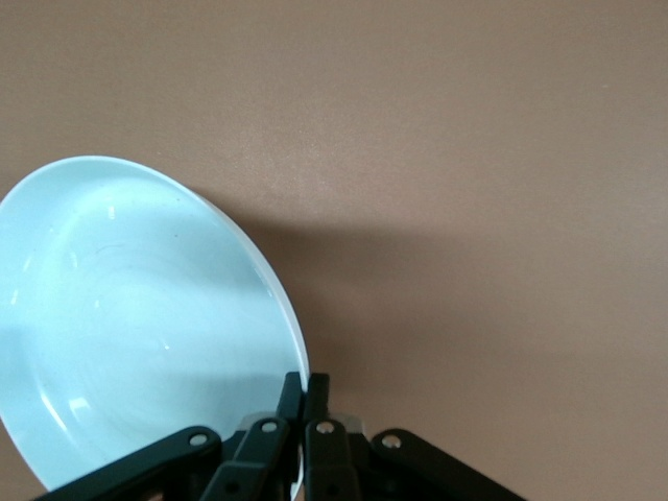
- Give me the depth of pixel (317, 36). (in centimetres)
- around 21.9 cm
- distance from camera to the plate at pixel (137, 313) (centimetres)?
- around 18.2 cm
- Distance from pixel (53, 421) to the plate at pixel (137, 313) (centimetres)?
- around 7.1 cm
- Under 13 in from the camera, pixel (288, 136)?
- yep
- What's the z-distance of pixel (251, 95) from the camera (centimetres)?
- around 22.1 cm
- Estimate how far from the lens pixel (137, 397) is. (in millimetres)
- around 191 mm
